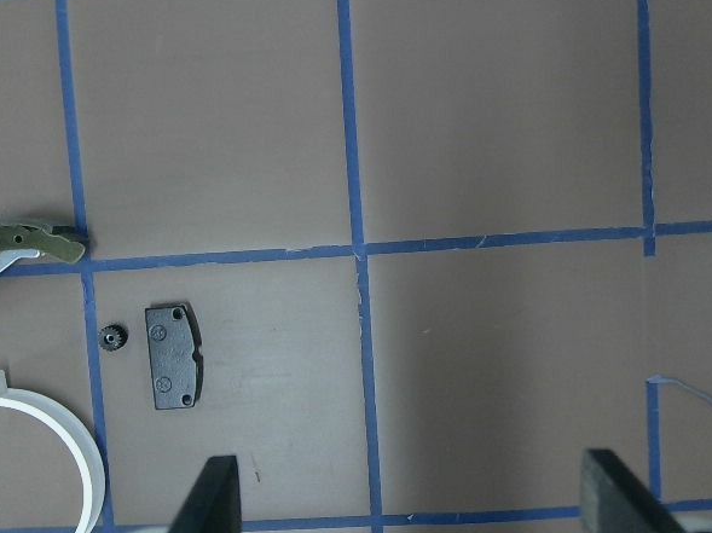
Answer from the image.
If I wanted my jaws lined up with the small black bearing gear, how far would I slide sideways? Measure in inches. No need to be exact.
For the small black bearing gear: 9 in to the left.
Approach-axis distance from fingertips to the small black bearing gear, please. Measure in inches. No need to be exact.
The small black bearing gear: 12 in.
